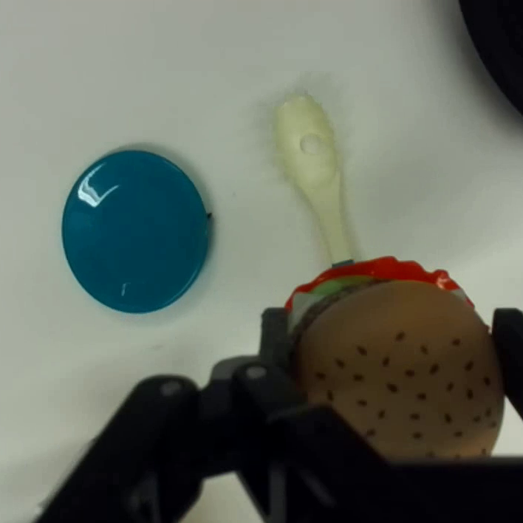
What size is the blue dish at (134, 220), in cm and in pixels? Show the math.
Actual size ≈ 9.9 cm
Opposite edges: (135, 151), (135, 312)
Size in the image = 312 - 151 = 161 px
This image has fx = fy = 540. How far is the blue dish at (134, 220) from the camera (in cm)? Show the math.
Depth = focal length * actual size / size in the image = 540 * 9.9 / 161 = 33.2 cm
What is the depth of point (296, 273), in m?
0.32
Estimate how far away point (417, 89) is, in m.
0.30
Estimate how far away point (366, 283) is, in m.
0.17
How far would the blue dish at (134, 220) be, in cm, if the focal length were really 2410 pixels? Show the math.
Depth = focal length * actual size / size in the image = 2410 * 9.9 / 161 = 148.2 cm
